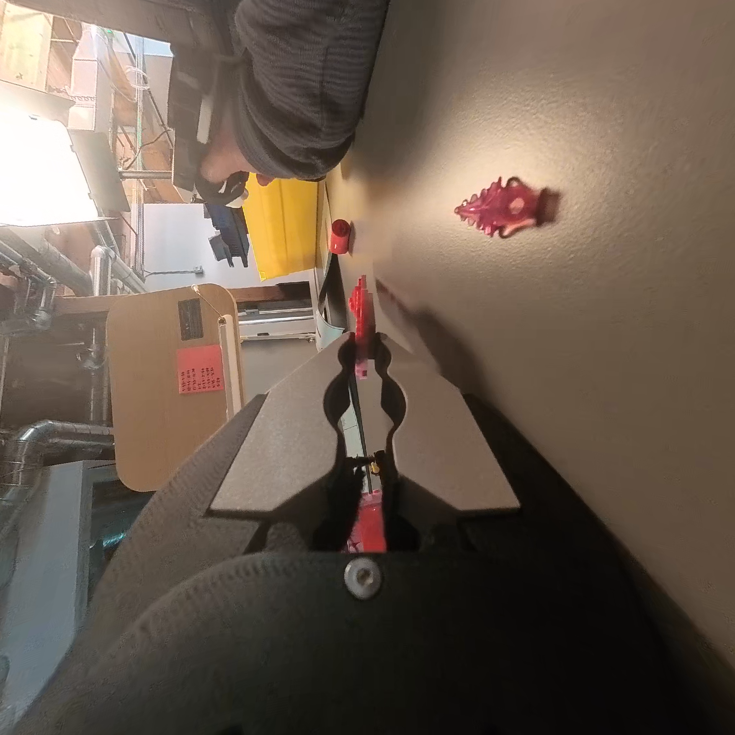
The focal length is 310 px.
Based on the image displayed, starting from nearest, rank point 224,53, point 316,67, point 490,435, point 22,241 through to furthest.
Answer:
1. point 490,435
2. point 316,67
3. point 224,53
4. point 22,241

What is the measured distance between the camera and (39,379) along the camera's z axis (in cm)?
282.4

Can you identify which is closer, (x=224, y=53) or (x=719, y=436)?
(x=719, y=436)

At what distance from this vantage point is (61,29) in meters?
3.900

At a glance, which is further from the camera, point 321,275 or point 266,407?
point 321,275

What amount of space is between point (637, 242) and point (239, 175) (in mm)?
286

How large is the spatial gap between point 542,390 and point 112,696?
8.9cm

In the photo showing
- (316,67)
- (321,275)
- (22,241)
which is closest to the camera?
(316,67)

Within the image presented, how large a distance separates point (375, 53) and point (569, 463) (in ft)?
0.649

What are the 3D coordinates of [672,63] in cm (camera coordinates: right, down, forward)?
(4.3, -4.3, 4.4)

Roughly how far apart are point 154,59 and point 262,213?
692.9 centimetres

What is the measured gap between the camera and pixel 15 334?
237.5 cm

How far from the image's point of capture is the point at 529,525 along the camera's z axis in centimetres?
6.2

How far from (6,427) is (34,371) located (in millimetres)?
501

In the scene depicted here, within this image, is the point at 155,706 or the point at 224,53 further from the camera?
the point at 224,53

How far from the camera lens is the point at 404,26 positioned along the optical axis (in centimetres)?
12.3

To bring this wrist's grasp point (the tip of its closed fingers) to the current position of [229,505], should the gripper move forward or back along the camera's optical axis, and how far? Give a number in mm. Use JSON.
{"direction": "back", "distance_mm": 88}

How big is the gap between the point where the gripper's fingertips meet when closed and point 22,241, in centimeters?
353.1

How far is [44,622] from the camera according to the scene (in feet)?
6.950

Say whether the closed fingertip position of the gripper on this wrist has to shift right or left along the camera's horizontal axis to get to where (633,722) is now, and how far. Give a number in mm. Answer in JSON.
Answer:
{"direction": "right", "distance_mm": 32}

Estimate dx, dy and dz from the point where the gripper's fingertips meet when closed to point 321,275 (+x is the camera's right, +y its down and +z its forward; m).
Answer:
(-0.074, -0.133, 0.343)

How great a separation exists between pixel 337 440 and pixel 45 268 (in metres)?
3.855

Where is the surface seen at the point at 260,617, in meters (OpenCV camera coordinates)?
(-0.016, 0.037, 0.046)

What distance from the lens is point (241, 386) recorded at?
1.700ft

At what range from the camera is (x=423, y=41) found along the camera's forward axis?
110mm

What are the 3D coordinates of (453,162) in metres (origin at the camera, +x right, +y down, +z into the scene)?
(0.028, -0.066, 0.100)

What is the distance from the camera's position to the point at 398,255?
15.6cm
